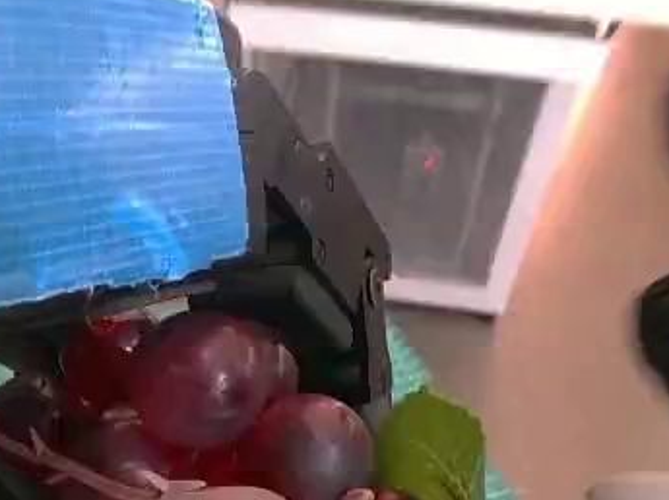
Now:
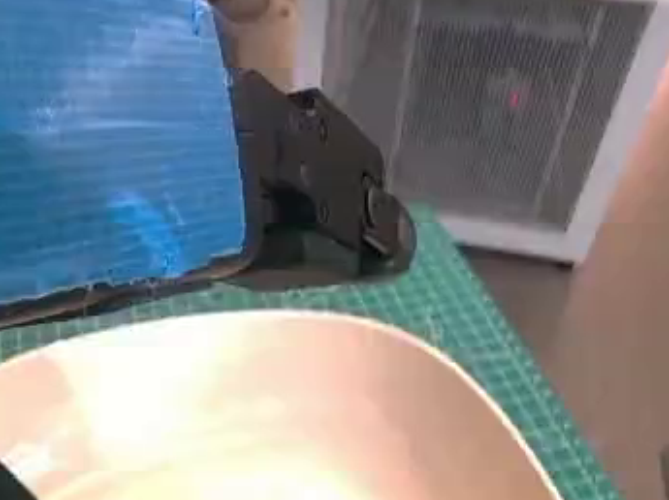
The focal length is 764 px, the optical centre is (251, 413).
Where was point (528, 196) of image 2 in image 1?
[447, 254]
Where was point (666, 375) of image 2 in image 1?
[586, 417]
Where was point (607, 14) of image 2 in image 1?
[507, 87]
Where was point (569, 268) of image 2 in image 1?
[490, 320]
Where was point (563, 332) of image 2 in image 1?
[488, 380]
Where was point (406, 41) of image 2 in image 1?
[325, 113]
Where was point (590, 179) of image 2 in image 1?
[503, 236]
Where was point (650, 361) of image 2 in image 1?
[571, 404]
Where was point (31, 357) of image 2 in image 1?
hidden
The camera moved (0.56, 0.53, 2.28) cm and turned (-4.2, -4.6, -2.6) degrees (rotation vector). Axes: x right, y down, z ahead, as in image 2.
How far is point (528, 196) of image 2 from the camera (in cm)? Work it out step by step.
In image 1: (447, 254)
Lens distortion: small
Without the rotation = (447, 254) rotated by (4.2, 4.6, 2.6) degrees = (527, 201)
Disparity in y = 201 − 196 = 5 px, too small to triangulate
Depth by eye ≈ 155.9 cm
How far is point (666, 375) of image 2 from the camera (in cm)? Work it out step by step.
In image 1: (586, 417)
Lens distortion: small
Without the rotation = (586, 417) rotated by (4.2, 4.6, 2.6) degrees = (663, 377)
Disparity in x = 663 − 666 = -3 px, too small to triangulate
Depth by eye ≈ 143.9 cm
